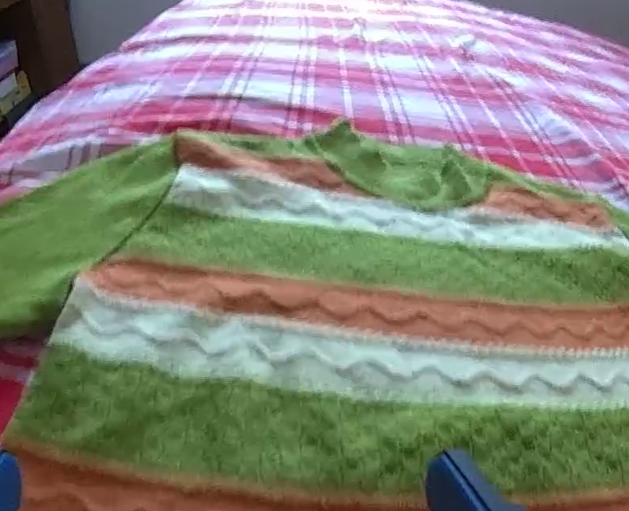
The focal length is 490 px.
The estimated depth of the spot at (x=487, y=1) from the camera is 192.1 centimetres.
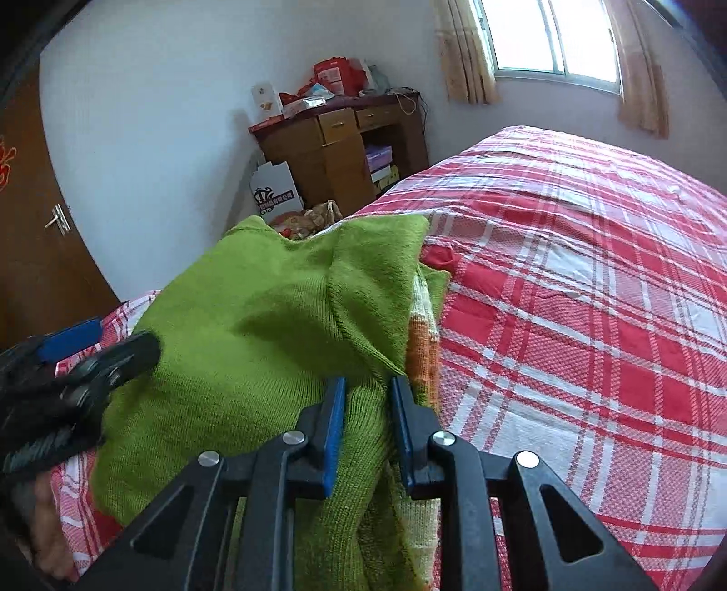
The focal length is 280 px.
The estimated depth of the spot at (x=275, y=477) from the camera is 6.0 centimetres.
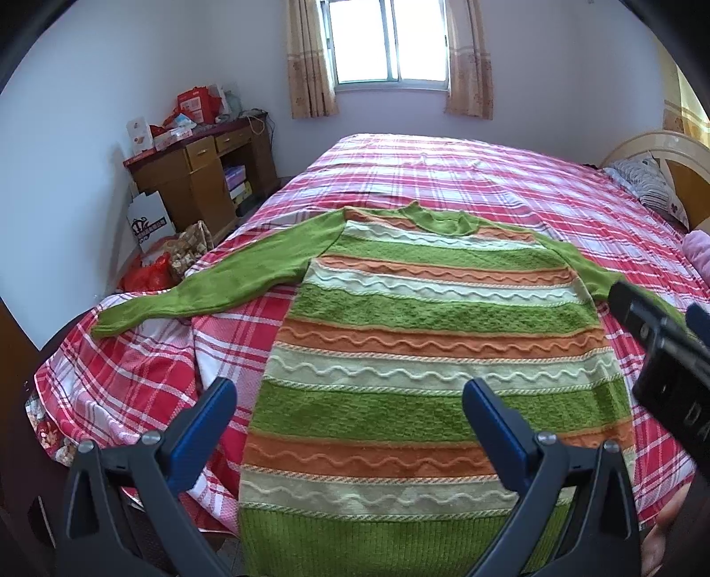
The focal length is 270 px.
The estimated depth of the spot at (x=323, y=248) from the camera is 38.8 centimetres.
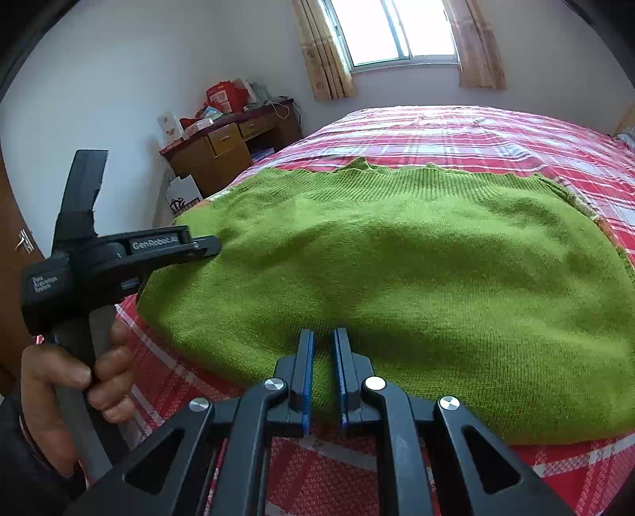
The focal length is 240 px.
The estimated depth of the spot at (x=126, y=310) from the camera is 21.6 centimetres.
